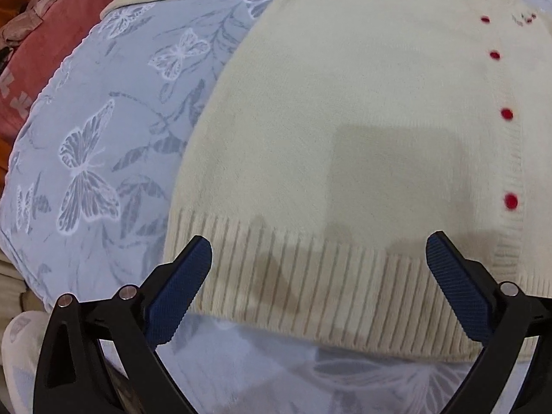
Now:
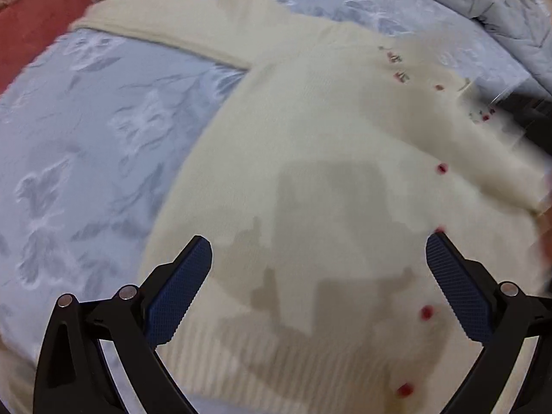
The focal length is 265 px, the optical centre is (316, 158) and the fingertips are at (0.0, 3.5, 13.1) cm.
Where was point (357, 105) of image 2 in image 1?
[390, 10]
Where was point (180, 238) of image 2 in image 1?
[222, 140]
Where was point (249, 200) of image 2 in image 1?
[291, 91]
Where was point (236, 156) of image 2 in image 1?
[275, 55]
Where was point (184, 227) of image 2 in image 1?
[226, 129]
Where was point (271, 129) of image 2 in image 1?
[307, 30]
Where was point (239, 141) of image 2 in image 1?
[277, 43]
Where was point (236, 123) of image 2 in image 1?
[272, 30]
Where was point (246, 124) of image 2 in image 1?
[282, 30]
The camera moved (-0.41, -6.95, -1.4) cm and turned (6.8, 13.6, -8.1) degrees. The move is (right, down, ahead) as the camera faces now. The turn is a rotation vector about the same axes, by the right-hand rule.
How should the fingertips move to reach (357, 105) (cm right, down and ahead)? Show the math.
In image 1: (390, 10)
Lens distortion: too large to triangulate
Depth by eye ≈ 30.9 cm
Right of the camera ≈ 4.9 cm
Down from the camera ≈ -6.4 cm
Offset = (right, down, depth) − fingertips = (4.9, -6.4, 30.9) − (0.0, 3.5, 13.1) = (4.9, -9.9, 17.8) cm
Between the fingers? no
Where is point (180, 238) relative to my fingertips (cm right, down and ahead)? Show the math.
In image 1: (222, 140)
Lens distortion: too large to triangulate
Depth by eye ≈ 17.6 cm
Right of the camera ≈ -10.4 cm
Down from the camera ≈ 6.0 cm
Offset = (right, down, depth) − fingertips = (-10.4, 6.0, 17.6) − (0.0, 3.5, 13.1) = (-10.4, 2.5, 4.5) cm
Between the fingers? no
